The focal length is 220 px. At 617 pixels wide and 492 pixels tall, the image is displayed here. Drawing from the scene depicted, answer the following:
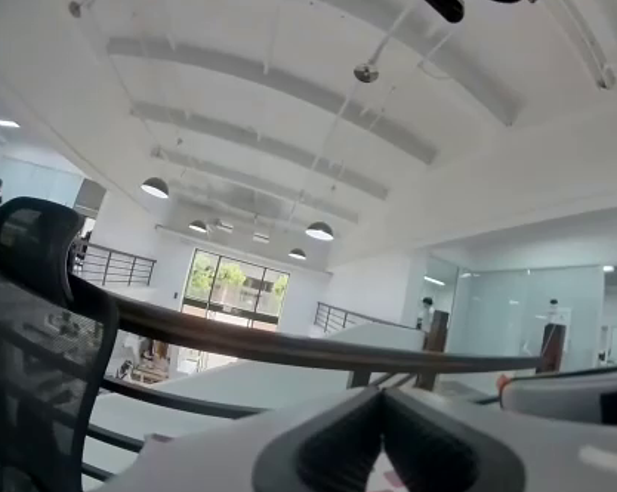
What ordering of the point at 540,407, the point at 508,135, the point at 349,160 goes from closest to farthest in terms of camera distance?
the point at 540,407 < the point at 508,135 < the point at 349,160

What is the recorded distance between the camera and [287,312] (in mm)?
5976

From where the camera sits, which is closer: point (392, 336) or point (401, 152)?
point (392, 336)

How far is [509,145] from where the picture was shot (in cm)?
188.8

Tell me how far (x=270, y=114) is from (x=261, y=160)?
1237 mm

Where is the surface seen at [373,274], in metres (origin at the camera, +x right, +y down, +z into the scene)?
(1.348, 0.582, 4.518)

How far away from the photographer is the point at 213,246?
635.6 cm

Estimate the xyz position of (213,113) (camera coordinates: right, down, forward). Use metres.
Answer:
(-1.767, -2.353, 3.843)

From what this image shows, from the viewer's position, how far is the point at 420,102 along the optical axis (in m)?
2.450

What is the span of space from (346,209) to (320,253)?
1550 mm

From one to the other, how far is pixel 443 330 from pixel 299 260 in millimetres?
4662

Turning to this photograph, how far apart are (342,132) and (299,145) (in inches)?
39.75

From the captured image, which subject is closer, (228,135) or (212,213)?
(228,135)

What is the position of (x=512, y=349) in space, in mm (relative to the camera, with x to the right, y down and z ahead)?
(3253, 1666, 2383)

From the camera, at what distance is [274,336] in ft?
1.839

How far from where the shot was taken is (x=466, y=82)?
170.8 centimetres

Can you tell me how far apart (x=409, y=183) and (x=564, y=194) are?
2.968m

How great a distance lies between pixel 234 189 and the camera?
19.624 feet

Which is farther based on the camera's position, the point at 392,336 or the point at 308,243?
the point at 308,243

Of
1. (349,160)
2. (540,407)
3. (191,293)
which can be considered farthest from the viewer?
(191,293)

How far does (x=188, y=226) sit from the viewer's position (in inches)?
251.07

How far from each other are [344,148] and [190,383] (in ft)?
12.911

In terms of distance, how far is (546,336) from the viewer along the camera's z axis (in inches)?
37.82
